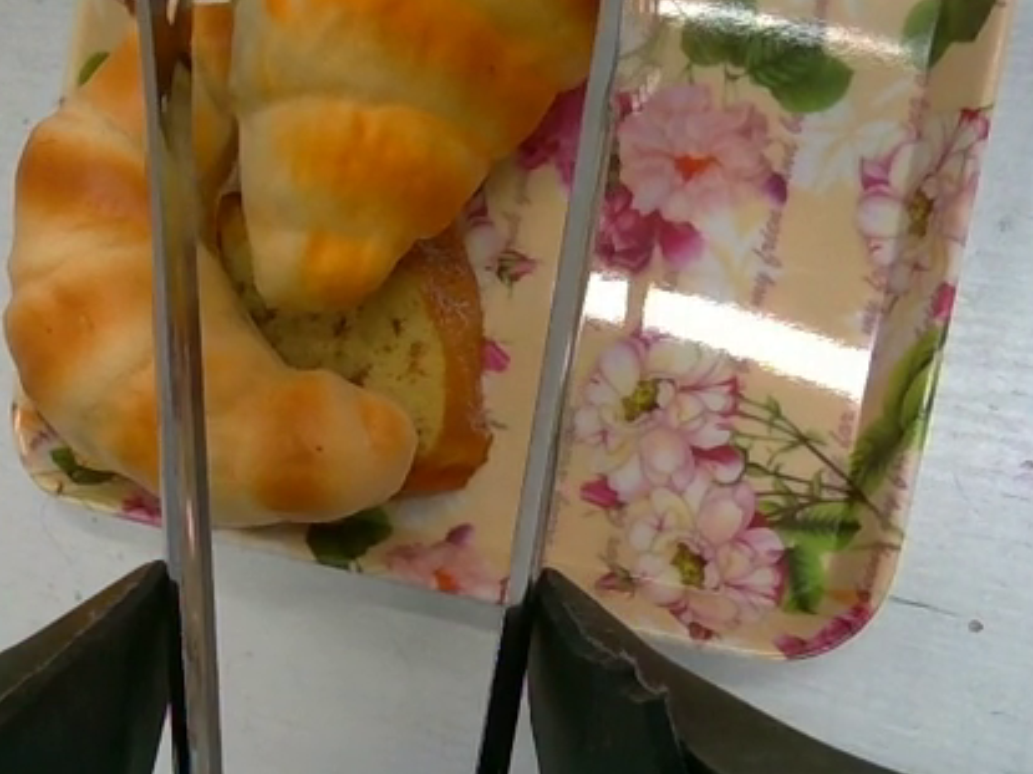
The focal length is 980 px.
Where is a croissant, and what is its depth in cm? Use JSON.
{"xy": [416, 8], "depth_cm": 16.7}
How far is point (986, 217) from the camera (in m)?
0.200
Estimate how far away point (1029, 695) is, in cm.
19.7
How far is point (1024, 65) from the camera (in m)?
0.198
